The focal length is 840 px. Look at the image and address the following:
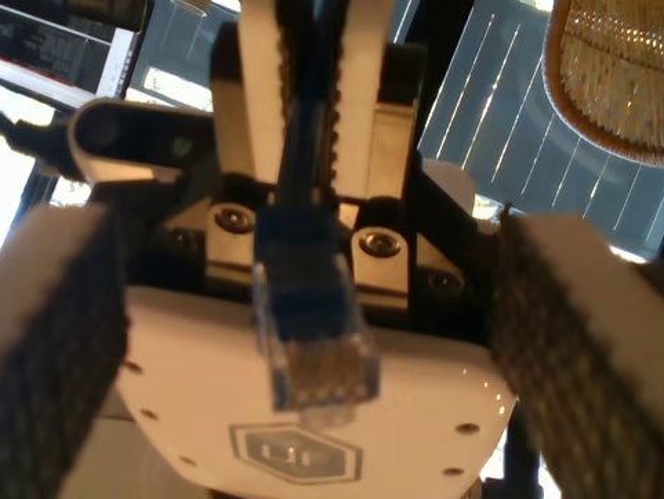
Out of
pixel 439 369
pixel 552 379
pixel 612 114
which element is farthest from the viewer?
pixel 612 114

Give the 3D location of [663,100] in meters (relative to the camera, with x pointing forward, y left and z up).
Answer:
(2.011, -0.786, 0.354)

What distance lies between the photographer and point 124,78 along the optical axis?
88.13 inches

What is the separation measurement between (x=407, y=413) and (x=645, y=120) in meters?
2.062

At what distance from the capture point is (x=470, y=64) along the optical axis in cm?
270.4

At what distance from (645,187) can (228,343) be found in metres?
2.666

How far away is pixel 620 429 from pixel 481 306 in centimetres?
5.9

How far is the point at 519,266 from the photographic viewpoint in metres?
0.103

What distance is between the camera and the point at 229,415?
0.481 ft

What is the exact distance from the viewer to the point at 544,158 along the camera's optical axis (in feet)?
8.870

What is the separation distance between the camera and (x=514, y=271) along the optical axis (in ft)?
0.343

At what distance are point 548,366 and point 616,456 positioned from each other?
19mm

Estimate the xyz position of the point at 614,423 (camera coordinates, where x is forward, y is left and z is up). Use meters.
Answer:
(0.075, -0.025, -0.015)

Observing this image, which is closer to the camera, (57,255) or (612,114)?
(57,255)

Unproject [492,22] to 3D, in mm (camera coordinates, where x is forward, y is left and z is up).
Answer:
(2679, -511, 722)

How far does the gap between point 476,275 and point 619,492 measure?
0.061 metres

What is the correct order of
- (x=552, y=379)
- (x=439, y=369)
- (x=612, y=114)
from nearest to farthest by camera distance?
1. (x=552, y=379)
2. (x=439, y=369)
3. (x=612, y=114)

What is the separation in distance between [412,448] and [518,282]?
0.053 meters

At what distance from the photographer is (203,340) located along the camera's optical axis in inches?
5.17

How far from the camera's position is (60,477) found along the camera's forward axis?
9.2 centimetres

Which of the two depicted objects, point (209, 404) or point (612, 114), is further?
point (612, 114)

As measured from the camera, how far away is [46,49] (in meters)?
2.251
